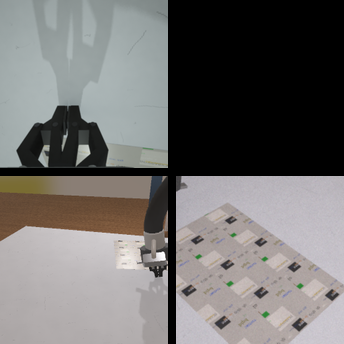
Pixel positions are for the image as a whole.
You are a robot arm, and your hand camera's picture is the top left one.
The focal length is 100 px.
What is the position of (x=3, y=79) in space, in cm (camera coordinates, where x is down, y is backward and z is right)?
(-0.6, -11.2, -9.9)

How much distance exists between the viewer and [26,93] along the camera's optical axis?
11.5cm

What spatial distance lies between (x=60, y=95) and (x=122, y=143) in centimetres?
9.6

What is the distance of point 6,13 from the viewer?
8.2cm

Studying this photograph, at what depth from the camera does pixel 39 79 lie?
0.105m

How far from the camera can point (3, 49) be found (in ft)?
0.315

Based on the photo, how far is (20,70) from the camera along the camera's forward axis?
0.340 feet

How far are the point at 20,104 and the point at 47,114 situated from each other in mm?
39

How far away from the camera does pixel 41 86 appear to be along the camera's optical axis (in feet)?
0.355

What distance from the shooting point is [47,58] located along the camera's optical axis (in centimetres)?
9.3

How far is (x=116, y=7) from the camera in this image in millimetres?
72

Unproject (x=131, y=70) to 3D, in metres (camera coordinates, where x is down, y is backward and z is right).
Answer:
(-0.012, -0.088, 0.040)

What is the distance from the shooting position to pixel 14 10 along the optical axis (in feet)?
0.263

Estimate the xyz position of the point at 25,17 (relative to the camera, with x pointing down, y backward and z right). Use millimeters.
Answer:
(-58, -81, -51)
